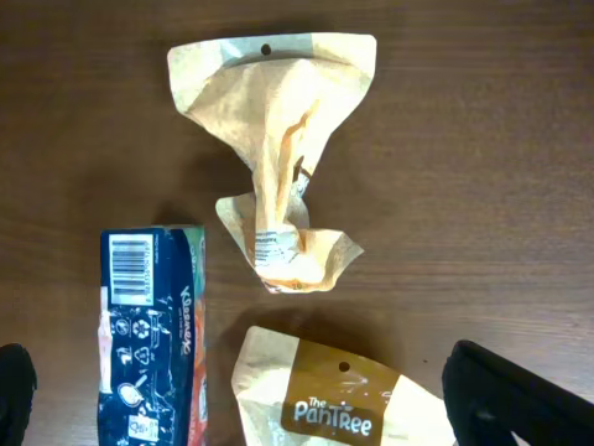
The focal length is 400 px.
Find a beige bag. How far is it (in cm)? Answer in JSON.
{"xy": [319, 397], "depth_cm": 27.8}
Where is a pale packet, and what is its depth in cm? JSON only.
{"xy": [270, 88], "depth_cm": 26.8}
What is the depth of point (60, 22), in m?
0.357
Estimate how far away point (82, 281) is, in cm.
34.8
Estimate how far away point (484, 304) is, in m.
0.289
